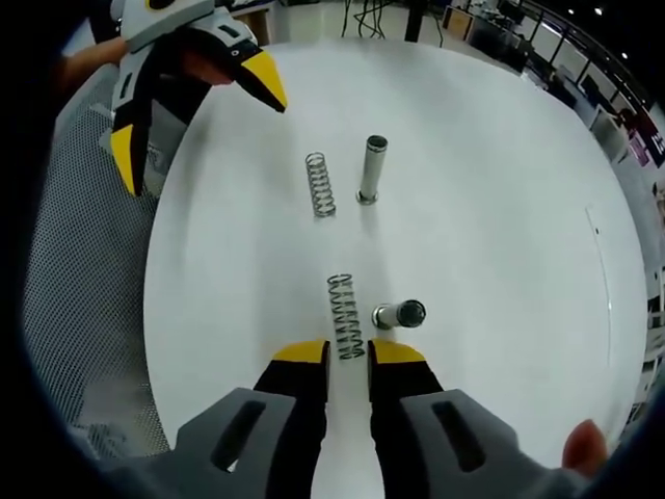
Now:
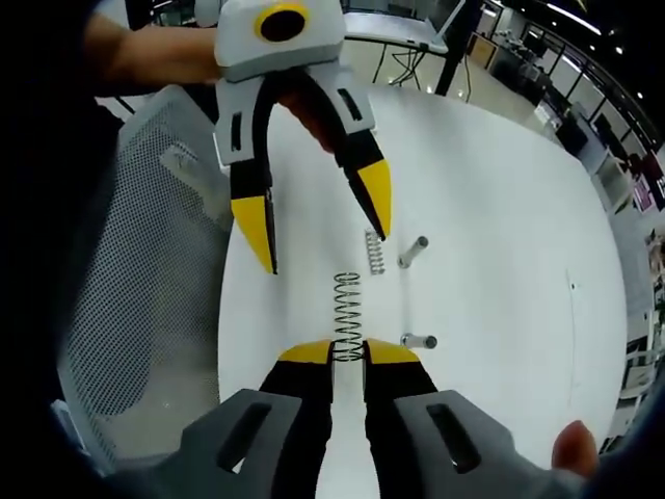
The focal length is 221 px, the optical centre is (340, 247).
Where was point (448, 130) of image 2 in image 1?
[418, 66]
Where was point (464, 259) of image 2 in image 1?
[460, 190]
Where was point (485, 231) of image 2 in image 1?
[482, 158]
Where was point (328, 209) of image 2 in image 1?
[262, 149]
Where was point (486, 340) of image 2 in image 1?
[510, 306]
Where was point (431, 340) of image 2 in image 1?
[413, 308]
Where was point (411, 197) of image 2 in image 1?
[374, 122]
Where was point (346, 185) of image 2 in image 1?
[287, 121]
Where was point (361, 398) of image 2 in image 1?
hidden
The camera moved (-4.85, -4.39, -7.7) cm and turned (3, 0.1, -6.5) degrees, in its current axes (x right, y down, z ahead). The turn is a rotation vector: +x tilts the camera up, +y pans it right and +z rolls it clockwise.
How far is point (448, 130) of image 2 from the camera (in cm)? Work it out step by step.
In image 1: (418, 66)
Lens distortion: too large to triangulate
Depth ≈ 35.5 cm
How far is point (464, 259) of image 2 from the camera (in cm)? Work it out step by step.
In image 1: (460, 190)
Lens distortion: too large to triangulate
Depth ≈ 24.9 cm
